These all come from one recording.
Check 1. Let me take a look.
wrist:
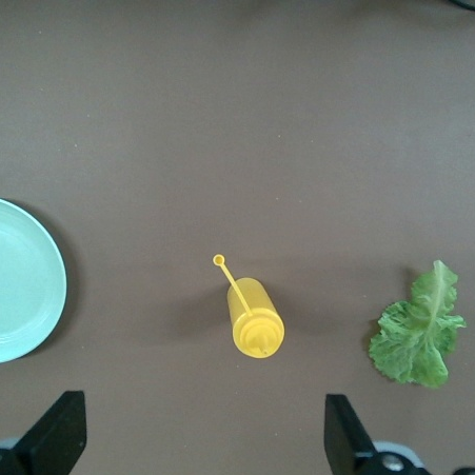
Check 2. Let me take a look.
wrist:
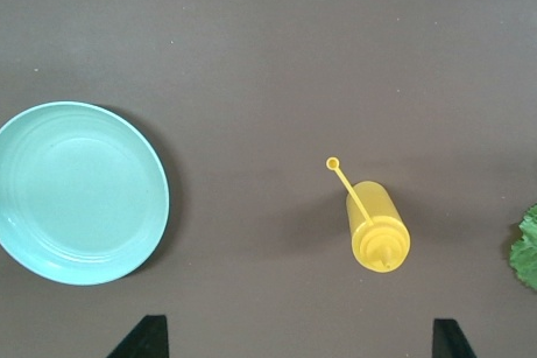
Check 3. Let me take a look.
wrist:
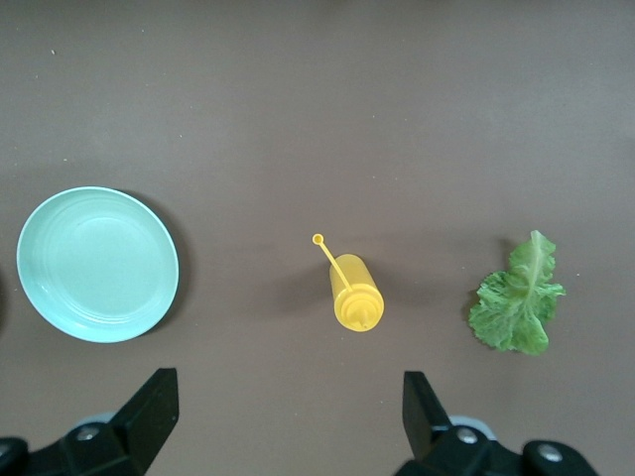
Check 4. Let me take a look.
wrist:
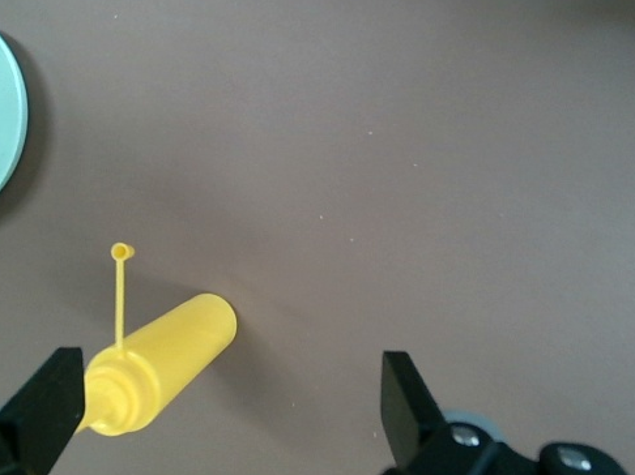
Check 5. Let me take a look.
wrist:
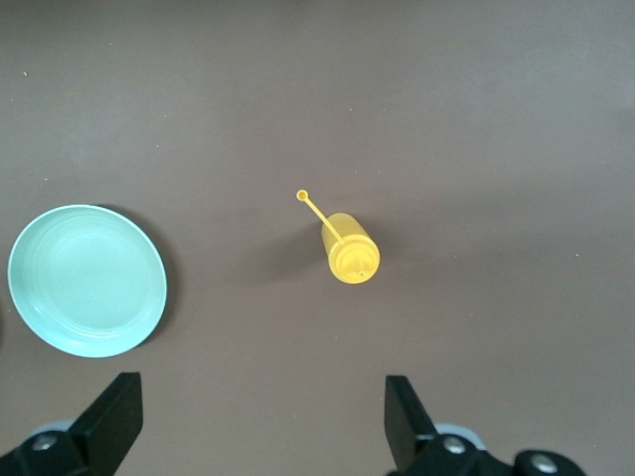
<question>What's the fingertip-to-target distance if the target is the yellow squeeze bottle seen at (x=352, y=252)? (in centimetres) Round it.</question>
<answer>23</answer>
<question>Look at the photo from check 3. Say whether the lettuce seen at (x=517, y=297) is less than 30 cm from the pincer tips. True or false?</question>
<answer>False</answer>
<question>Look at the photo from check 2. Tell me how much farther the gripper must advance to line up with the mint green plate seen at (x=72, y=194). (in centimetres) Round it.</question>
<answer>33</answer>
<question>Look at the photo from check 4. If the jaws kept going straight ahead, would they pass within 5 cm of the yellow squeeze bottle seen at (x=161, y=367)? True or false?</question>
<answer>False</answer>
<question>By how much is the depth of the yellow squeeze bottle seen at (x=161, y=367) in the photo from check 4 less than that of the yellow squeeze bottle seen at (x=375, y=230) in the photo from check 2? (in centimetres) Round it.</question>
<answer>7</answer>
